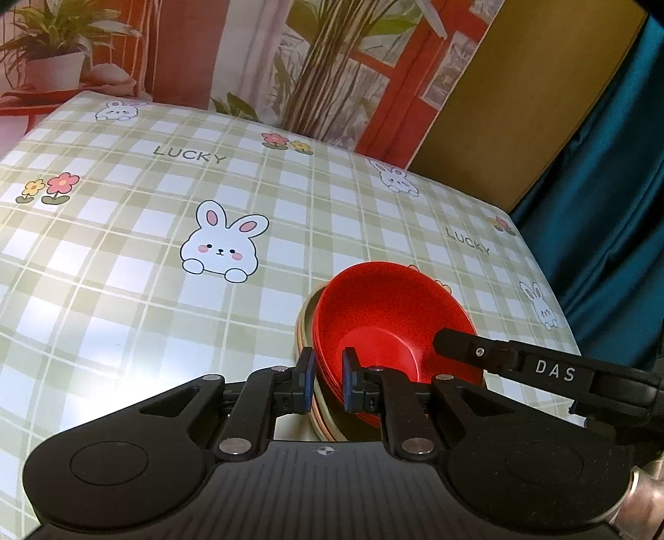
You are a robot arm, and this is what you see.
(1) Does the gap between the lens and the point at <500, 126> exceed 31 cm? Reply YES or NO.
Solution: YES
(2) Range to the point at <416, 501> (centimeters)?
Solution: 4.2 cm
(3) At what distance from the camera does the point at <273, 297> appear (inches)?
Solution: 9.3 in
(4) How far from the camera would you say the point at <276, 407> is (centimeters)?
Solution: 9.4 cm
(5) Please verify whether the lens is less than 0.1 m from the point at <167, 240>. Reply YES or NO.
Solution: NO
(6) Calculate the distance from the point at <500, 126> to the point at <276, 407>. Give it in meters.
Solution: 0.576 m
